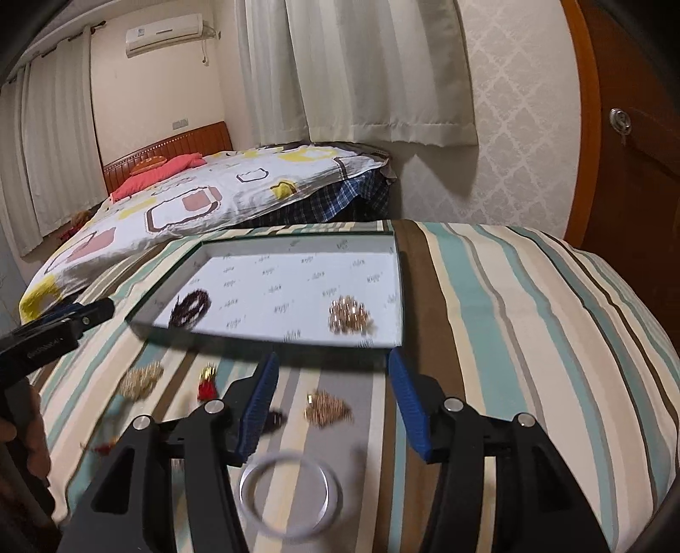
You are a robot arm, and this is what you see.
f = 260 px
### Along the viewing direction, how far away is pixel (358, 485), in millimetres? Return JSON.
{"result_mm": 138}

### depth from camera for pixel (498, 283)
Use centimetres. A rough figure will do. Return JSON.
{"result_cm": 29}

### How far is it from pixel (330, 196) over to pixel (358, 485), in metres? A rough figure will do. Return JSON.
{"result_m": 0.87}

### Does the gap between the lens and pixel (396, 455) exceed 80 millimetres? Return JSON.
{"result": true}

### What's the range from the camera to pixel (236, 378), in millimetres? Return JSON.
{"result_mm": 221}

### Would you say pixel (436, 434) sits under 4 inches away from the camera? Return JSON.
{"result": true}

